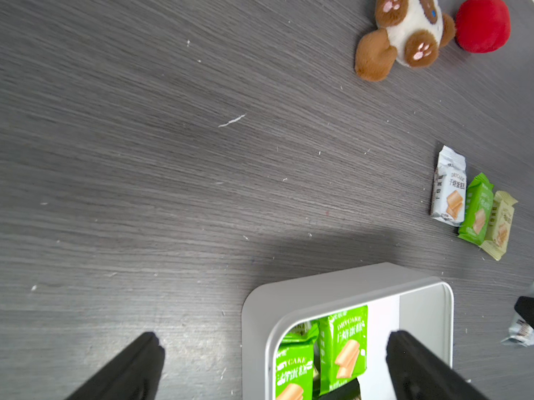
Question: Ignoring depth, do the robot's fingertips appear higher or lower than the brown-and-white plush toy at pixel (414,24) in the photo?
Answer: lower

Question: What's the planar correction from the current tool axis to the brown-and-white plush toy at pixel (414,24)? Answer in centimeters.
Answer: right by 13.3 centimeters; up by 13.0 centimeters

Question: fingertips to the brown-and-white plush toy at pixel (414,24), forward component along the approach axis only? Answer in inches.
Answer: 8.0 inches

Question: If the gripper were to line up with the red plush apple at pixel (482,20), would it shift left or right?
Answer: right

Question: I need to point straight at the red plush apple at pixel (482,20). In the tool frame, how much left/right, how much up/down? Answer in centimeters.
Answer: right by 24.7 centimeters; up by 14.6 centimeters

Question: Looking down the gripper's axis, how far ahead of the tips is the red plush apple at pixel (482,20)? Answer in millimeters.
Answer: 276 millimeters

